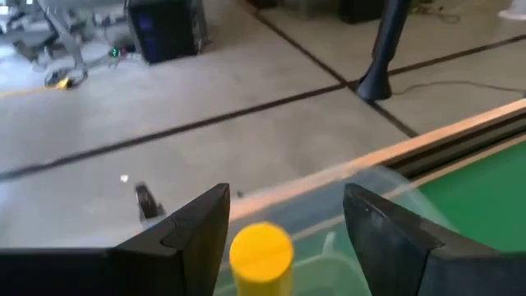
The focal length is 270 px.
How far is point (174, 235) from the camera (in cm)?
6.3
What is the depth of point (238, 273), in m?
0.122
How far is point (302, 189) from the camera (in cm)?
20.7
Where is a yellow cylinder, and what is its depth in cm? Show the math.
Position in the image: (262, 252)
Edge pixels: (229, 259), (292, 259)
Apparent span = 292 - 229 = 63 px
True span ≈ 3.0 cm
Depth = focal length × true span / apparent span = 270 × 3.0 / 63 = 12.9 cm
